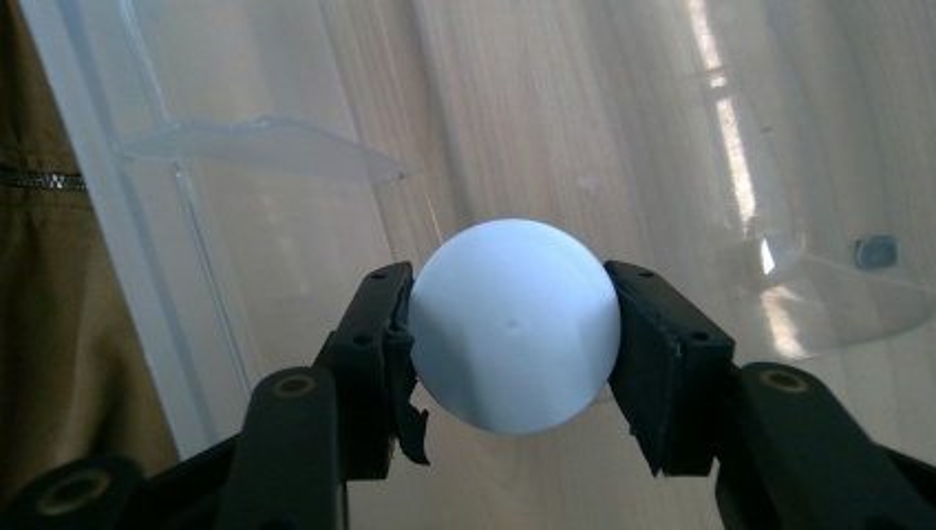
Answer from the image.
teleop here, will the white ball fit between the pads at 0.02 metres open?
no
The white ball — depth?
0.087 metres
